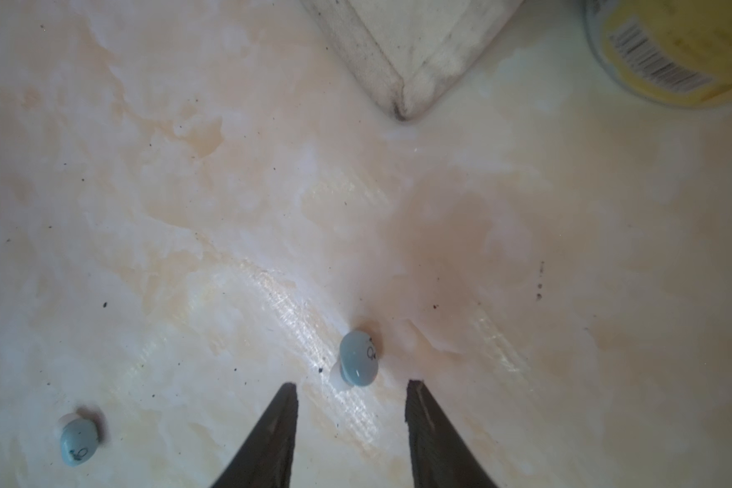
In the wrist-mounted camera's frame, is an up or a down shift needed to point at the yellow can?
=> up
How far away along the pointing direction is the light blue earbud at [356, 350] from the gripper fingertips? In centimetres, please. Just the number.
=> 2.2
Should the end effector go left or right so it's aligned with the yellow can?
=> right
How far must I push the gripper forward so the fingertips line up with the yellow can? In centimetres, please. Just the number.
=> 3.3
